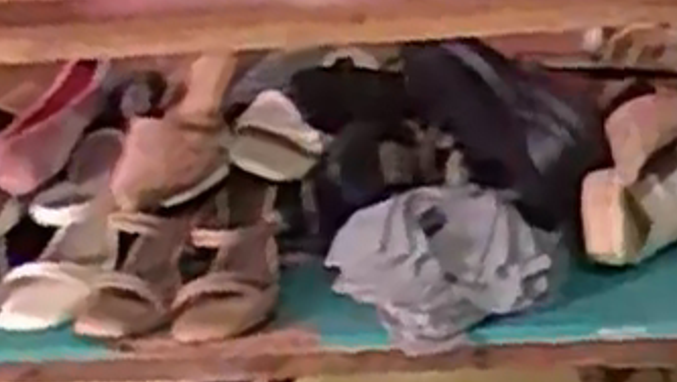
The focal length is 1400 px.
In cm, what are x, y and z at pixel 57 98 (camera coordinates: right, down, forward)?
(-30.3, -10.1, 153.8)

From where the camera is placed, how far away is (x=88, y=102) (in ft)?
4.957

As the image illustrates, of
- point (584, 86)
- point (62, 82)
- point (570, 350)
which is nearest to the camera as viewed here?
point (570, 350)

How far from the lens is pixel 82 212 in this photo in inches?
55.22

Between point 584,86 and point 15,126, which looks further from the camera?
point 15,126

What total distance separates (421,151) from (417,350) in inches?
9.26

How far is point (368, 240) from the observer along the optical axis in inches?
52.28

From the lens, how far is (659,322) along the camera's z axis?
1.192 m

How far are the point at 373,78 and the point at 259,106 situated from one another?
0.128 metres

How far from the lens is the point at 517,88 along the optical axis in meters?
1.291

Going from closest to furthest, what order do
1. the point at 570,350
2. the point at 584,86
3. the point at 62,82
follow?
the point at 570,350
the point at 584,86
the point at 62,82

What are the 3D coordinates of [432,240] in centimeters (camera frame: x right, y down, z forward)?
(8.4, 4.5, 126.3)

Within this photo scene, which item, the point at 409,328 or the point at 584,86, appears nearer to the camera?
the point at 409,328

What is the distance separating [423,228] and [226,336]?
0.660 ft

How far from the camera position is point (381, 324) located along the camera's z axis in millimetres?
1229

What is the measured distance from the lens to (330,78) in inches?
59.00

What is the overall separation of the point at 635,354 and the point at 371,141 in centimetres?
35.4

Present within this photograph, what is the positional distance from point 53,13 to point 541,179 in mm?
588

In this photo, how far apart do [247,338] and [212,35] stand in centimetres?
33.0

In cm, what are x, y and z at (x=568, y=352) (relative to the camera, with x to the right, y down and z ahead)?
(20.2, 14.2, 122.9)

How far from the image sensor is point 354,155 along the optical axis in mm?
1439

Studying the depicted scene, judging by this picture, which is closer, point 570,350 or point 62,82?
point 570,350

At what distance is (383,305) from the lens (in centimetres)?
123.0
